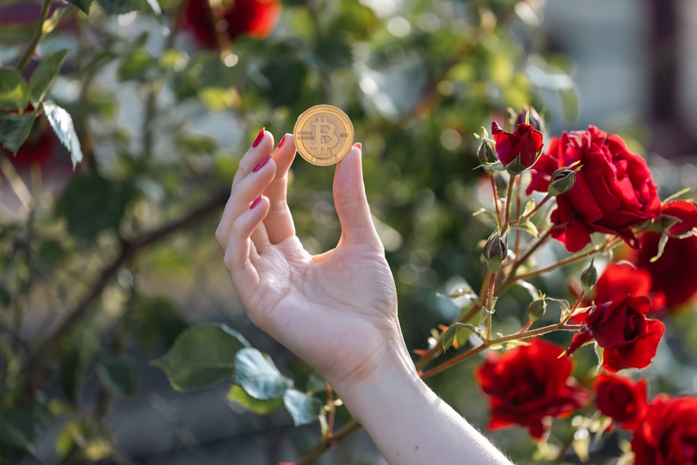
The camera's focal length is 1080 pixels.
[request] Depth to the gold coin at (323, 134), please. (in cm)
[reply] 72.6cm.
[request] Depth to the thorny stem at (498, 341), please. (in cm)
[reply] 68.6cm.
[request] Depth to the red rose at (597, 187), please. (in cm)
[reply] 67.6cm.
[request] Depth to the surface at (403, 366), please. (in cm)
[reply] 69.1cm.
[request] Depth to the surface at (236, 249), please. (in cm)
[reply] 68.3cm.
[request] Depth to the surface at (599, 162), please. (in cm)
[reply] 68.2cm.
